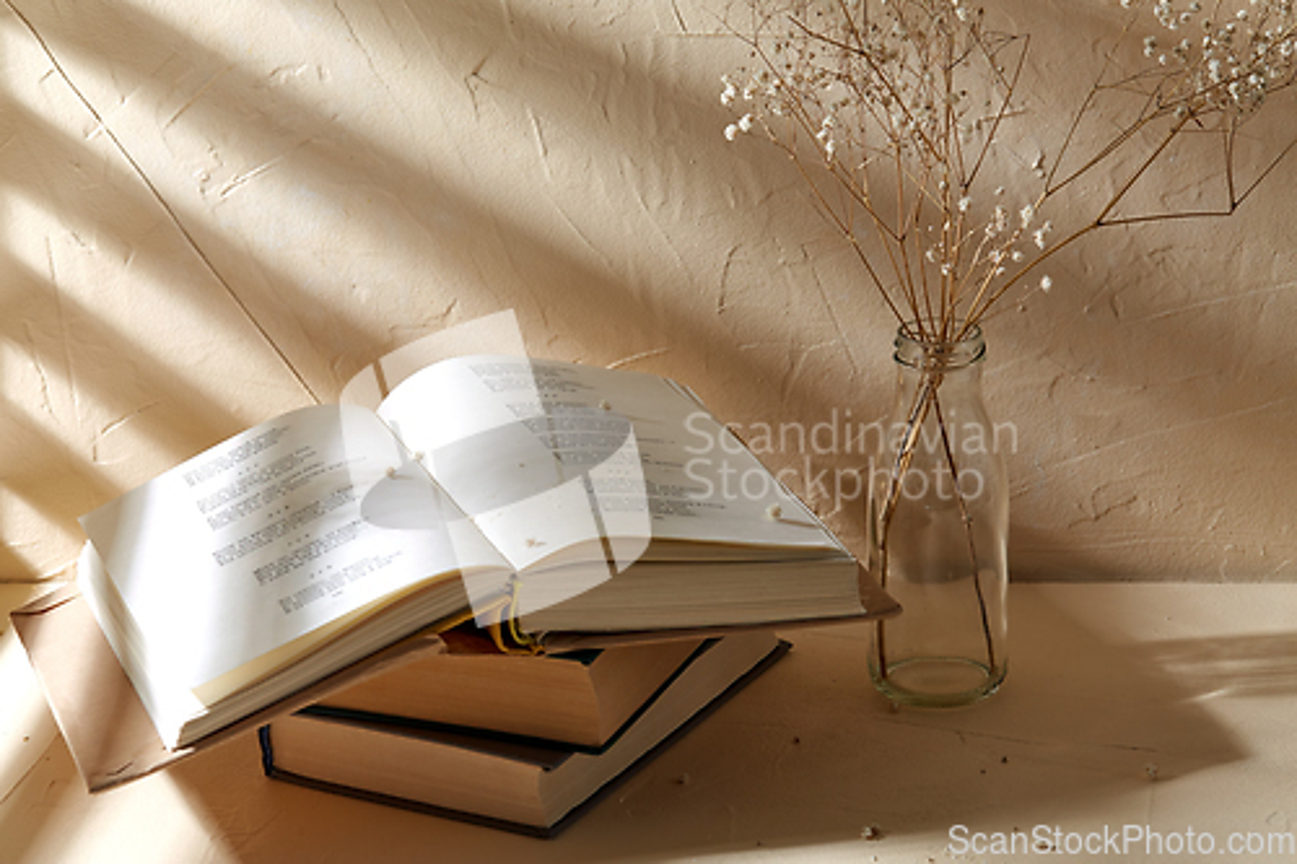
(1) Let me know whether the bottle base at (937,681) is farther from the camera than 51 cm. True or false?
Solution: true
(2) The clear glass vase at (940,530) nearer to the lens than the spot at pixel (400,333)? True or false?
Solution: true
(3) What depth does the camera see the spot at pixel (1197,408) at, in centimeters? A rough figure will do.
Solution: 78 cm
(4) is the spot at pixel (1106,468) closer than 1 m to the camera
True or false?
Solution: true
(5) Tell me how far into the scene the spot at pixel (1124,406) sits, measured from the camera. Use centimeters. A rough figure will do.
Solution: 79 cm
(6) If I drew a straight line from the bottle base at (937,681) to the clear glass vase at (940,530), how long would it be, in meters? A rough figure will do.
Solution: 0.07 m
